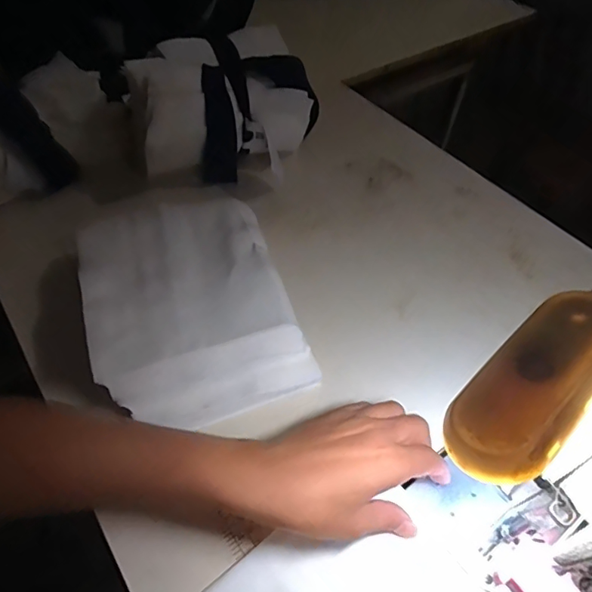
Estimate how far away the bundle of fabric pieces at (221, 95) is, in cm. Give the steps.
Edges: (130, 104), (319, 104)
Physical span: about 21.3 cm
Span in pixels = 319 - 130 = 189 px
Focal length: about 480 px
Depth = focal length * physical span / span in pixels = 480 * 21.3 / 189 = 54.1 cm
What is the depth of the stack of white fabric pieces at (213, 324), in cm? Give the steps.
Edges: (138, 197), (222, 419)
Physical span: about 20.6 cm
Span in pixels = sqrt((222 - 138)^2 + (419 - 197)^2) = 237 px
Depth = focal length * physical span / span in pixels = 480 * 20.6 / 237 = 41.7 cm
